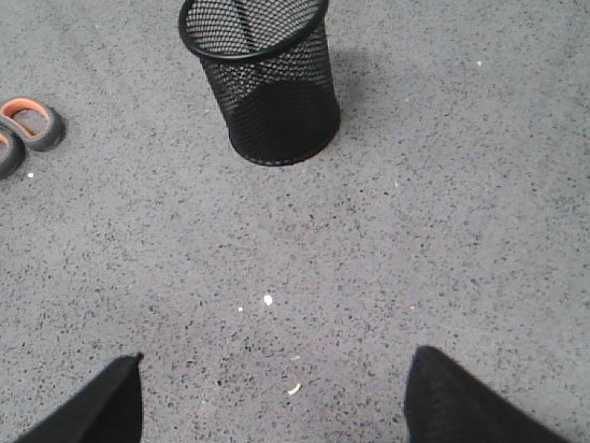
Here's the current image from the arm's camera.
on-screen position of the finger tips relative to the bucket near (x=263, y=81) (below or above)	Below.
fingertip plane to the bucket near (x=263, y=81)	215 mm.
